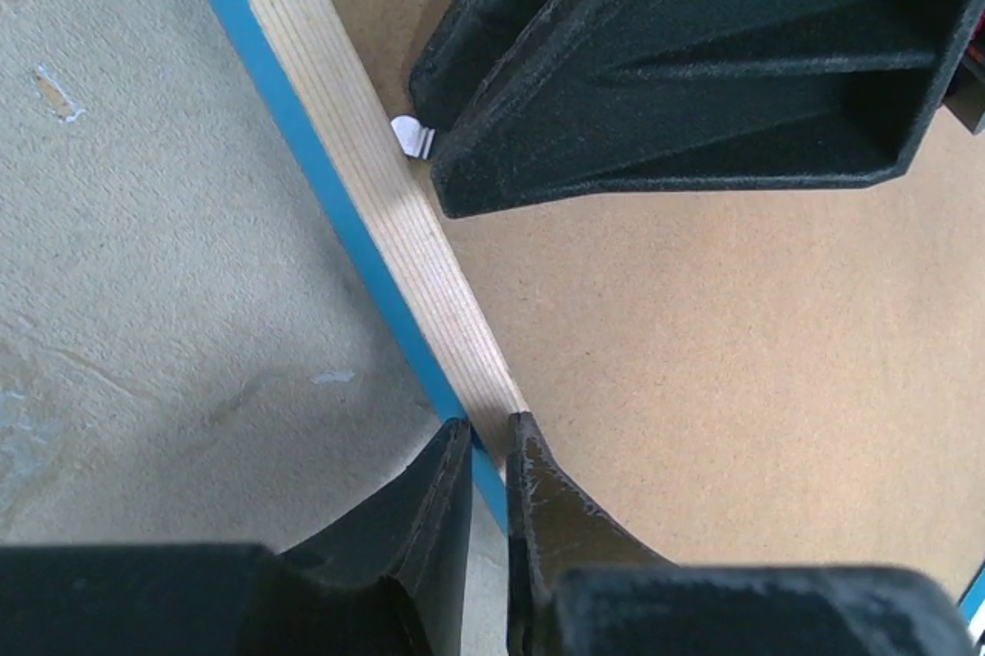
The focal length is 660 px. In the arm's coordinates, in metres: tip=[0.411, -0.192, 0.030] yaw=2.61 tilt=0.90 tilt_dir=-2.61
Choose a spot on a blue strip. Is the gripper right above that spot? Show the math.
Blue strip: pixel (229, 2)
Spot straight below the gripper: (459, 414)
Offset right in the image ≈ -0.051 m
Offset up in the image ≈ 0.085 m
Image right, in the arm's axes = (cos(yaw), sin(yaw)) = (cos(2.61), sin(2.61)) = (-0.862, 0.507)
Image up, in the arm's axes = (-sin(yaw), cos(yaw)) = (-0.507, -0.862)
Move = offset right × image right + offset up × image up = -0.051 × (-0.862, 0.507) + 0.085 × (-0.507, -0.862) = (0.001, -0.099) m
Goal = tip + move = (0.411, -0.192) + (0.001, -0.099) = (0.412, -0.291) m
Length of the move = √(0.001² + (-0.099)²) = 0.099 m
Lined up (within 0.02 m)? 0.099 ≥ 0.02, so no
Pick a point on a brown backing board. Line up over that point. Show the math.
Brown backing board: pixel (786, 355)
Spot straight below the gripper: (459, 414)
Offset right in the image ≈ 0.121 m
Offset up in the image ≈ 0.006 m
Image right, in the arm's axes = (cos(yaw), sin(yaw)) = (cos(2.61), sin(2.61)) = (-0.862, 0.507)
Image up, in the arm's axes = (-sin(yaw), cos(yaw)) = (-0.507, -0.862)
Move = offset right × image right + offset up × image up = 0.121 × (-0.862, 0.507) + 0.006 × (-0.507, -0.862) = (-0.107, 0.056) m
Goal = tip + move = (0.411, -0.192) + (-0.107, 0.056) = (0.304, -0.136) m
Length of the move = √((-0.107)² + 0.056²) = 0.121 m
Lined up before the move (within 0.02 m)? 0.121 ≥ 0.02, so no
